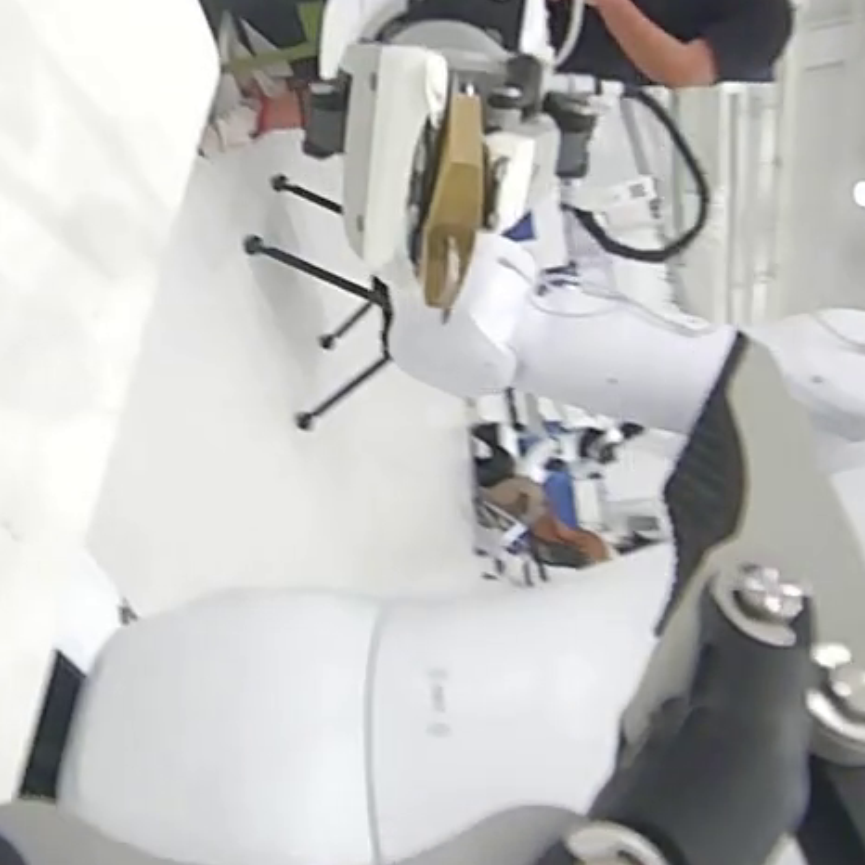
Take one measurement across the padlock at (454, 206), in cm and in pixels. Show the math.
Actual size ≈ 5.3 cm
Edge pixels: (436, 310), (474, 96)
Size in pixels = √((474 − 436)² + (310 − 96)²) = 217 px
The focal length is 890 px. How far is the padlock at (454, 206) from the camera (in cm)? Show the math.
Distance = focal length × actual size / size in pixels = 890 × 5.3 / 217 = 21.7 cm
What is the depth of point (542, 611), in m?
0.533
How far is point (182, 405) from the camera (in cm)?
216.2
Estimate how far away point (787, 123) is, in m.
5.722
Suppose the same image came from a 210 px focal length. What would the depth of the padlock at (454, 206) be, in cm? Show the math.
Distance = focal length × actual size / size in pixels = 210 × 5.3 / 217 = 5.1 cm
